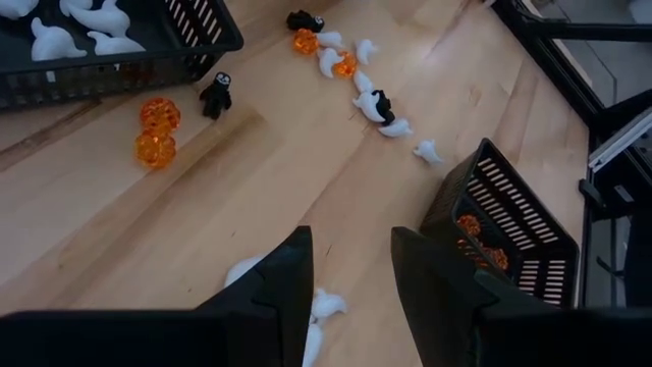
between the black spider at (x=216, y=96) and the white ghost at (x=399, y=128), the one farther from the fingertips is the white ghost.
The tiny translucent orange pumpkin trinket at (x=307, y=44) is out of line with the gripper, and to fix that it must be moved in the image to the right.
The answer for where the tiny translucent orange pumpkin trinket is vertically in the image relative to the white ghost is up.
